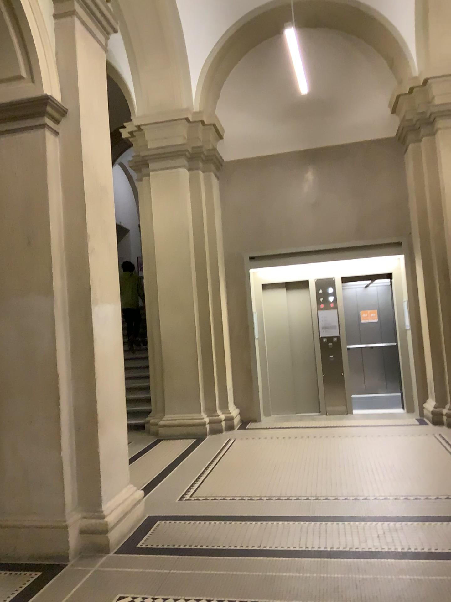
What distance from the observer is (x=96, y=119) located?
3.93 meters

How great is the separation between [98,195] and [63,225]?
38 centimetres

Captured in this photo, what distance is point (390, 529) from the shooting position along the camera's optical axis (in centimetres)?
346

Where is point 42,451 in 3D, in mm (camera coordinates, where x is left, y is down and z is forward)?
(1271, 1094, 3479)

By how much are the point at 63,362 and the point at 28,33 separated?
2343mm

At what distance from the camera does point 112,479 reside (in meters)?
3.86

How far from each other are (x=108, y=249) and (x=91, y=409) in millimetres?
1207

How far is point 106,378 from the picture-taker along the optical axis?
3814mm

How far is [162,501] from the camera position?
4398 millimetres

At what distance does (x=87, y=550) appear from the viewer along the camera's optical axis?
344cm

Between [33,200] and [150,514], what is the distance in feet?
8.66

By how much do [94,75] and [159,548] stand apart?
356 cm

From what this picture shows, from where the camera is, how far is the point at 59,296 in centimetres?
356

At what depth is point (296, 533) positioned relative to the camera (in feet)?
11.5

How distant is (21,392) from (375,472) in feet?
10.4

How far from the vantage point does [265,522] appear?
12.3 ft

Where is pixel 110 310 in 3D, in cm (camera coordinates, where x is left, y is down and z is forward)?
(88, 12, 383)

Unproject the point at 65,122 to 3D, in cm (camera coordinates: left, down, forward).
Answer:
(118, -128, 372)
